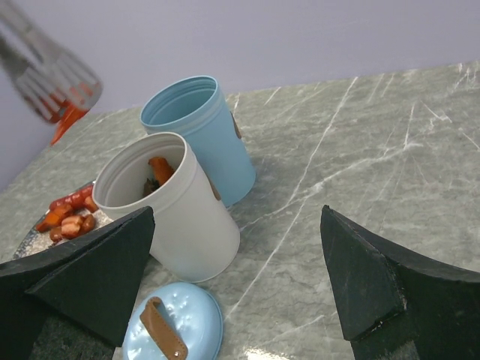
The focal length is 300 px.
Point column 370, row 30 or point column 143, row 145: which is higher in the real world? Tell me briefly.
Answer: Point column 143, row 145 is higher.
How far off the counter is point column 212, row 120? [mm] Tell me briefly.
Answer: It's 132 millimeters up.
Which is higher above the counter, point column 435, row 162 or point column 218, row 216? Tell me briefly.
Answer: Point column 218, row 216 is higher.
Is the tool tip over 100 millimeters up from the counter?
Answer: Yes.
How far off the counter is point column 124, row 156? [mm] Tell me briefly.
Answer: Its height is 144 millimeters.
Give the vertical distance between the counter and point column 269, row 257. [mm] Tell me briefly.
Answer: It's 0 millimeters up.
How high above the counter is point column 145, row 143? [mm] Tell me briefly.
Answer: It's 145 millimeters up.
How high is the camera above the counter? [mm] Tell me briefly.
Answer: It's 311 millimeters up.
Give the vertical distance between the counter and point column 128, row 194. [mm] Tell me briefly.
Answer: It's 110 millimeters up.
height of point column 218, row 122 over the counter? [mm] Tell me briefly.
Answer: Its height is 124 millimeters.
